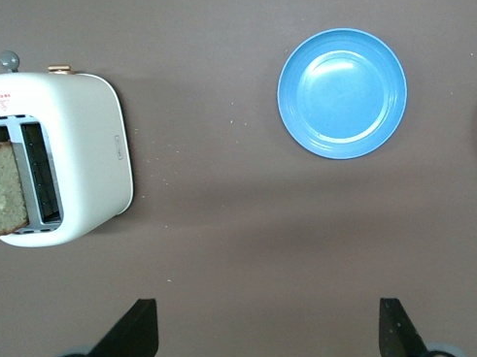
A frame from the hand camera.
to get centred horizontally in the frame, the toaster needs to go right.
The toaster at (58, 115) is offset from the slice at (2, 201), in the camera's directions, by 6.0 centimetres right, 10.3 centimetres up and 1.2 centimetres forward.
